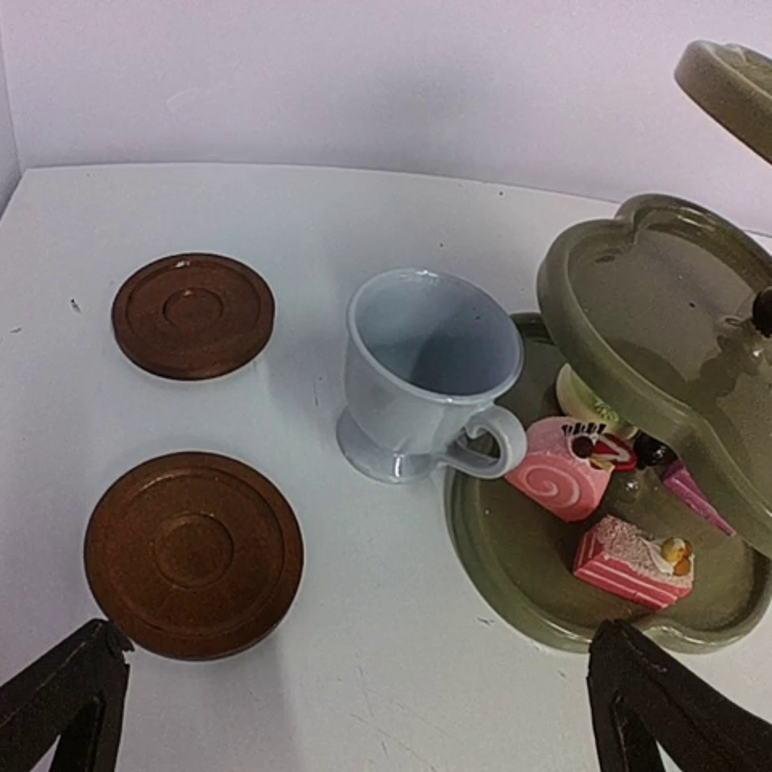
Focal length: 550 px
<question>If this photo were rotated 90 degrees counterclockwise, would the pink-striped cake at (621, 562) be above or below the cup?
[1] below
[2] above</question>
<answer>2</answer>
<question>A crop window is centered on the cup. To re-center it on the pink-striped cake, which way should it slide, left or right?
[1] right
[2] left</question>
<answer>1</answer>
<question>Which has less clearance from the photo's top edge, the cup or the pink-striped cake?
[1] the pink-striped cake
[2] the cup</question>
<answer>2</answer>
<question>Were the photo printed and hung upside down on a wall, which of the cup or the pink-striped cake would be seen nearer the ceiling?
[1] the cup
[2] the pink-striped cake</question>
<answer>2</answer>
